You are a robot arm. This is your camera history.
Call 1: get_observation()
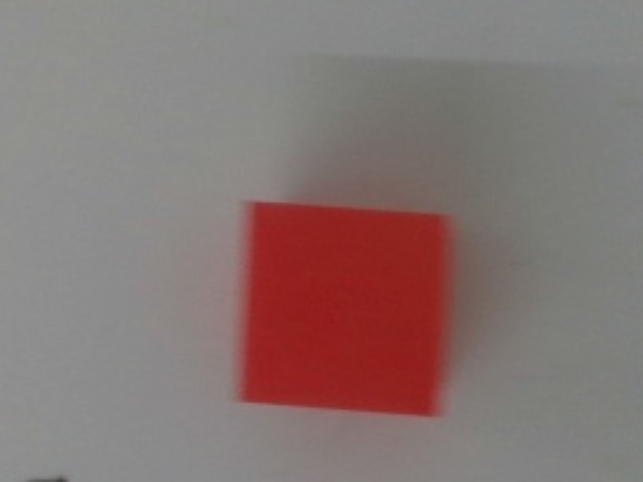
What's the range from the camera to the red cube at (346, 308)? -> 25.5 centimetres
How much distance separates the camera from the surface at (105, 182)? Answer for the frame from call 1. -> 31.4 centimetres
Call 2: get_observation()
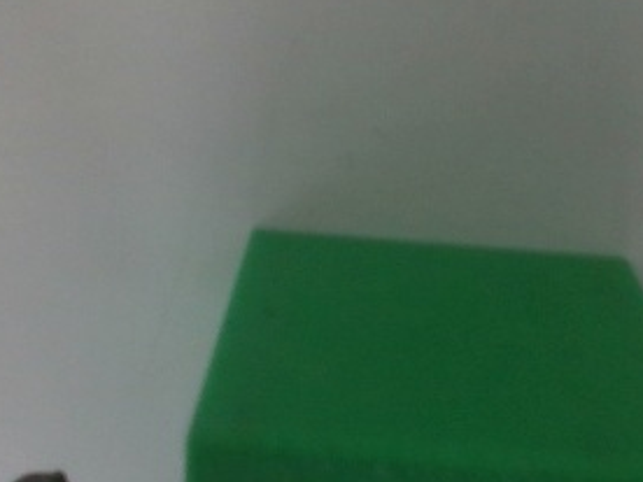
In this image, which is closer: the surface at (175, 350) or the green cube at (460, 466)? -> The green cube at (460, 466)
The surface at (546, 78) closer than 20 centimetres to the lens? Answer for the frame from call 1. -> Nope
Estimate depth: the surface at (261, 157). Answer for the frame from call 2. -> 13.3 centimetres
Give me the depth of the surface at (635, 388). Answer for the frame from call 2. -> 11.1 centimetres
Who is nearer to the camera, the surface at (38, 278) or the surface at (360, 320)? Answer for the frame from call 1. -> The surface at (360, 320)
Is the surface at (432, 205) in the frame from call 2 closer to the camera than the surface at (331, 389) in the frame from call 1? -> Yep
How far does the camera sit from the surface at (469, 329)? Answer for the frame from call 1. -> 30.3 centimetres
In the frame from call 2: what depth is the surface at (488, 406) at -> 10.3 centimetres
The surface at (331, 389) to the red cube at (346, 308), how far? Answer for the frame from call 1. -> 2.0 centimetres
